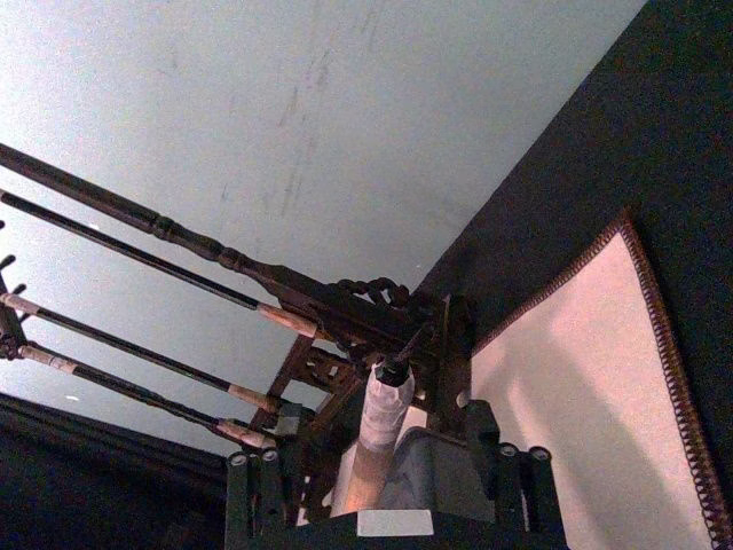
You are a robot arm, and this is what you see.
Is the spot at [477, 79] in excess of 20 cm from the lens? yes
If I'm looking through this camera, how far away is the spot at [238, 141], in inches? approx. 15.7 in
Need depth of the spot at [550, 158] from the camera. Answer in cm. approx. 30.1 cm
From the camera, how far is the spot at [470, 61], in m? approx. 0.311 m
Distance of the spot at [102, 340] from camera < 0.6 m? yes
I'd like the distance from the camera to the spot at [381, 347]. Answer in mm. approx. 268 mm
